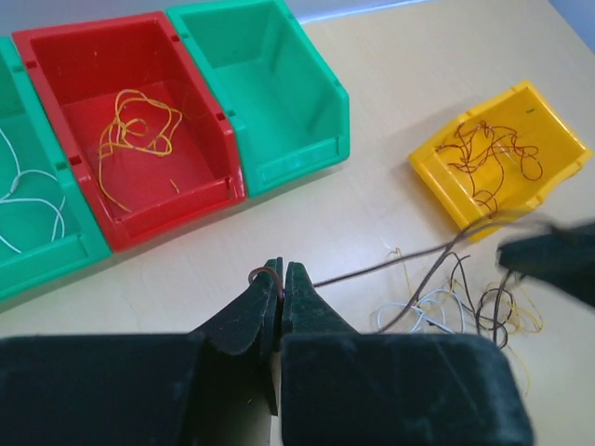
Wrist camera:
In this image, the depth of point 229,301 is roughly 12.7 inches.
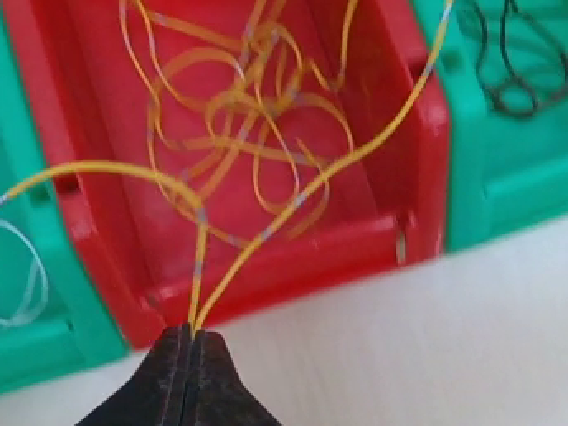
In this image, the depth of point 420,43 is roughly 8.0 inches.
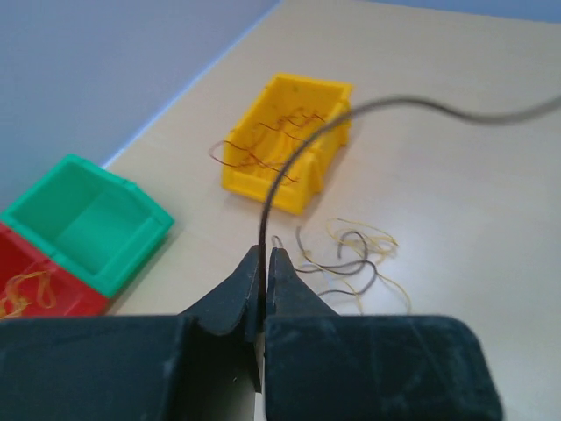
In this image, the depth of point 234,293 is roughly 3.6 inches.
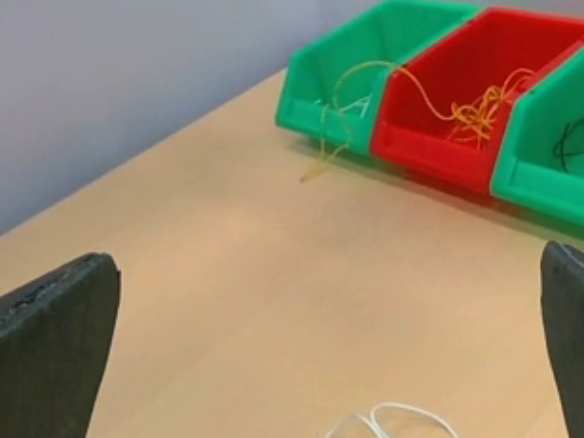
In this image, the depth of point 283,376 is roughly 18.6 inches.
